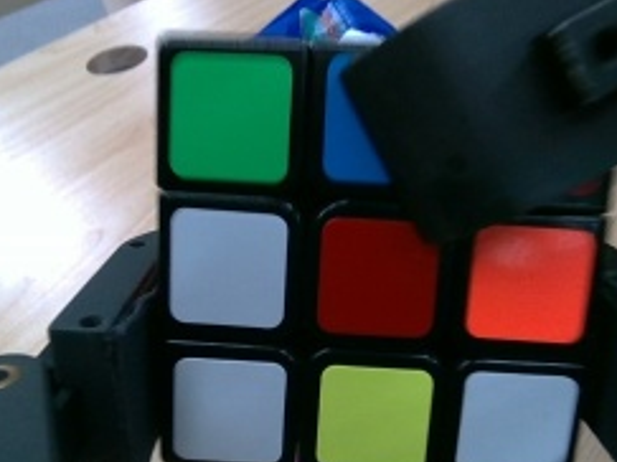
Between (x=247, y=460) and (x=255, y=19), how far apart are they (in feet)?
1.485

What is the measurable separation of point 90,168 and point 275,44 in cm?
29.7

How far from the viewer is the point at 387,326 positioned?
77mm

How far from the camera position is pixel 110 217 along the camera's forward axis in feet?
0.987

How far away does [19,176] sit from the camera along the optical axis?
337 mm

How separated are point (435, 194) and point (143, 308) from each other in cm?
4.3

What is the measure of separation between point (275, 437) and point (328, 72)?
2.04 inches

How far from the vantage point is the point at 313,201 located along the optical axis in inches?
2.88

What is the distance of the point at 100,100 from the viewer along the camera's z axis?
400 mm

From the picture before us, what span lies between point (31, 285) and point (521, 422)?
0.252 m

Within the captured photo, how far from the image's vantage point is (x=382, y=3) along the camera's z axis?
47.1 cm

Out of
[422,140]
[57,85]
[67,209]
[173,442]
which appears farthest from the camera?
[57,85]

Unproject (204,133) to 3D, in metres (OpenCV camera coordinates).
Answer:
(-0.014, -0.013, 0.072)

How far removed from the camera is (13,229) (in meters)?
0.300

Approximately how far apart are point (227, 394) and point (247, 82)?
4.4cm

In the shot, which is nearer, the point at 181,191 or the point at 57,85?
the point at 181,191

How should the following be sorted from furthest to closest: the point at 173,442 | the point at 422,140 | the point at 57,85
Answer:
1. the point at 57,85
2. the point at 173,442
3. the point at 422,140

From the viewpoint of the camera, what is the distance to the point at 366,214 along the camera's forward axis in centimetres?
7.3

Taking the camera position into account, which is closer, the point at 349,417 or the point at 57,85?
the point at 349,417

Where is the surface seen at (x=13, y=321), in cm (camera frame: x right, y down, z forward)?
(-13.6, 4.2, 25.1)

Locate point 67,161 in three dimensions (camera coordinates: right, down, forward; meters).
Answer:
(-0.151, -0.043, 0.345)

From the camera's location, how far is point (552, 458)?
7.7 cm

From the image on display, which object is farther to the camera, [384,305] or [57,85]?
[57,85]
